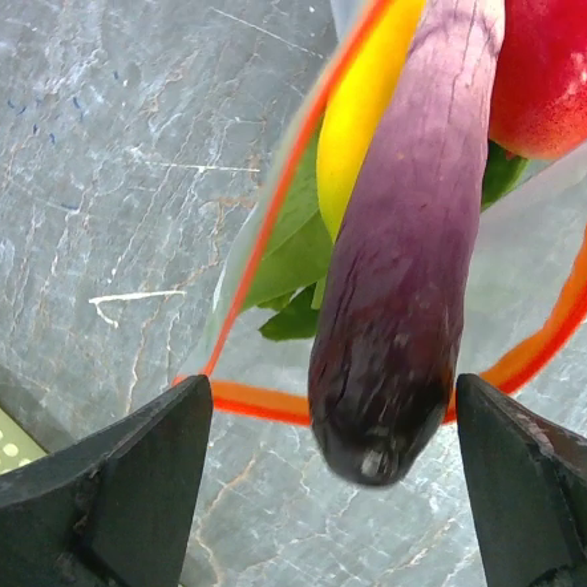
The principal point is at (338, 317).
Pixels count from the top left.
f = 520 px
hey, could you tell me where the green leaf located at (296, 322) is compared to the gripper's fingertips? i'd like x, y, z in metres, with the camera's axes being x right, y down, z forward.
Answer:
(-0.016, -0.017, 0.079)
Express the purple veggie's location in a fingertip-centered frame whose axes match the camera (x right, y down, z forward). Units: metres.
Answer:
(0.016, -0.019, -0.013)
